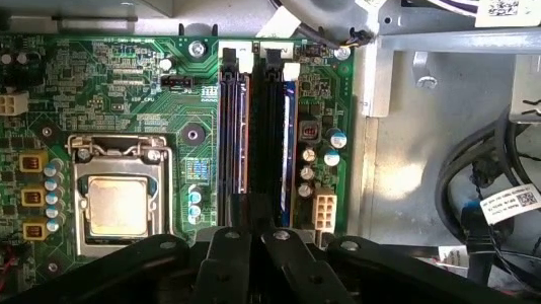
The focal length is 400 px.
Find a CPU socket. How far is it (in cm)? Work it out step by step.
Pixel: (121, 171)
Edge pixels: (74, 195), (167, 195)
Size in pixels = 167 - 74 = 93 px
Real size: about 4.8 cm
Depth = focal length * real size / size in pixels = 400 * 4.8 / 93 = 20.6 cm
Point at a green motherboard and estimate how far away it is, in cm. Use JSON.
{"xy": [4, 119], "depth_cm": 20.5}
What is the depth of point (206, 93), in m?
0.203
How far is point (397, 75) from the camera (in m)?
0.217
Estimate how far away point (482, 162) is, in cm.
21.3
